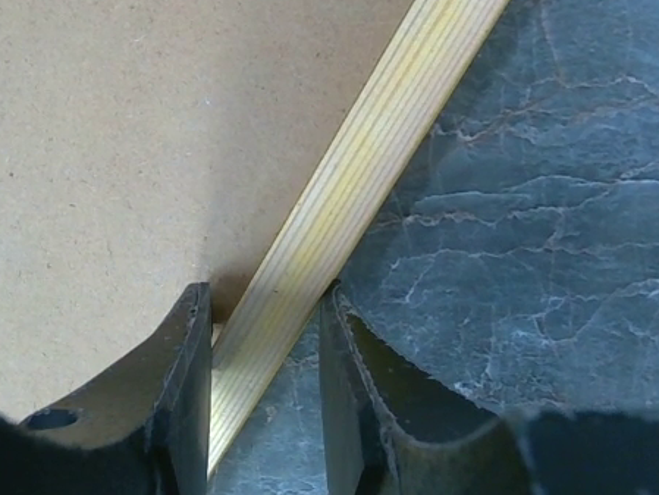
Operator: depth of the spot at x=35, y=193
Robot: about 16.0 cm
Operator: depth of the spot at x=512, y=168
Robot: about 14.2 cm
Operator: depth of the spot at x=620, y=203
Robot: about 14.0 cm
Operator: depth of the spot at x=172, y=69
Robot: about 14.8 cm
Operator: depth of the spot at x=615, y=362
Robot: about 14.7 cm
Operator: depth of the spot at x=599, y=207
Robot: about 14.1 cm
Operator: I'd like to know the distance between the spot at x=172, y=69 and the spot at x=193, y=275.
Robot: about 5.1 cm
Operator: Camera-to-spot at x=193, y=275 range?
Robot: about 15.8 cm
